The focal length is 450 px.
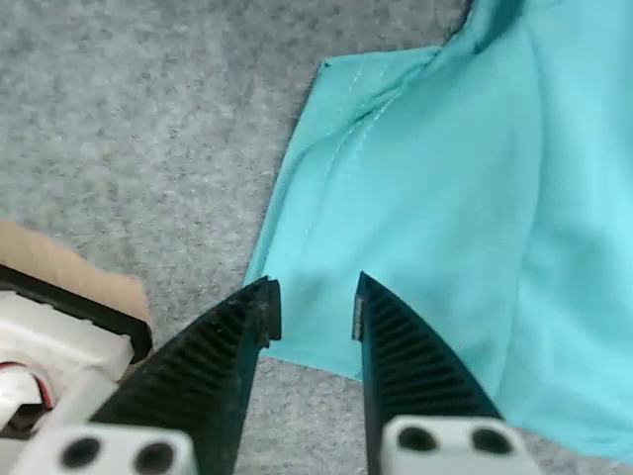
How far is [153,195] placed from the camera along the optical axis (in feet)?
0.484

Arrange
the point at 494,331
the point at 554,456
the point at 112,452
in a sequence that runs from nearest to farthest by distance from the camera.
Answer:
1. the point at 112,452
2. the point at 494,331
3. the point at 554,456

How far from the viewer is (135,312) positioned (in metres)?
0.172

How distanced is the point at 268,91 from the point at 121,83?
4.3 centimetres

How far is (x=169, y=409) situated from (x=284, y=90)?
9.1 cm

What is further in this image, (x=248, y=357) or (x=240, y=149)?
(x=240, y=149)

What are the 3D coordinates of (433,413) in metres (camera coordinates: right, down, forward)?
(0.022, 0.033, 0.082)

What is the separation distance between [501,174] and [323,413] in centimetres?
12.2

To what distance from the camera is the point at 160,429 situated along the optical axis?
0.258 ft

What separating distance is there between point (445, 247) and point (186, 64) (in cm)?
10.2

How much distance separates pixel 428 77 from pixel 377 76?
0.050 feet

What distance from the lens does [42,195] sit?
0.147m

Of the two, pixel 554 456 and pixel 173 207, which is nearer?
pixel 173 207

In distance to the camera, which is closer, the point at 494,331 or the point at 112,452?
the point at 112,452

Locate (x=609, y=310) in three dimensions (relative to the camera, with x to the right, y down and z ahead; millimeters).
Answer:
(106, 28, 160)

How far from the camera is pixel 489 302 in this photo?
164 mm

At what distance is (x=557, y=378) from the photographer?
175 millimetres

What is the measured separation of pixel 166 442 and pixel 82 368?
11.1 cm

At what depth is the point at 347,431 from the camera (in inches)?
7.87

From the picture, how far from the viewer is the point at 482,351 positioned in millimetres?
170

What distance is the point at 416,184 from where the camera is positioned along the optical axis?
0.147 meters

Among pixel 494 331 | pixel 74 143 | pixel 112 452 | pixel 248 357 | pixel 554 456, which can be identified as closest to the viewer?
pixel 112 452

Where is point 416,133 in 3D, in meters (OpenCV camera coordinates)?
(0.033, -0.031, 0.139)
